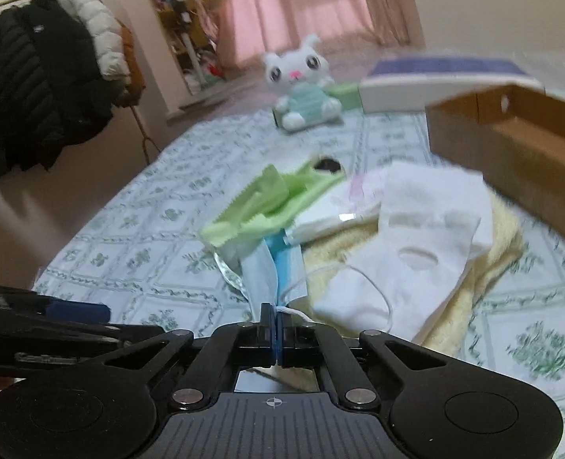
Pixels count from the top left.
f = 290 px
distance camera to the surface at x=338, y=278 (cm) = 18.4
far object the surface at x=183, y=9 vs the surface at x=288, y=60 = surface at x=183, y=9
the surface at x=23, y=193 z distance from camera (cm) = 89.8
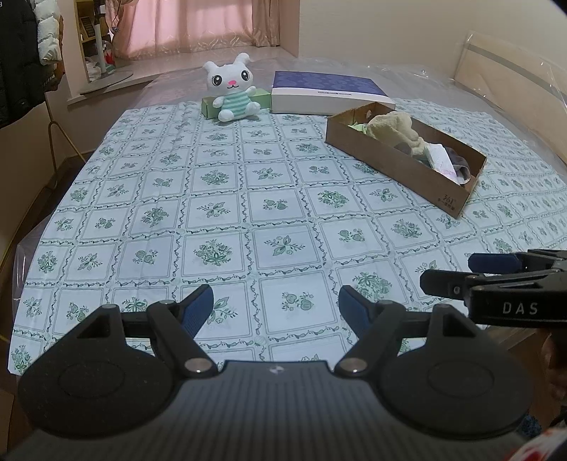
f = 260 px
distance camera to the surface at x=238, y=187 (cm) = 45.4
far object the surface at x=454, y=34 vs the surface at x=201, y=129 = surface at x=454, y=34
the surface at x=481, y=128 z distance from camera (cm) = 75.2
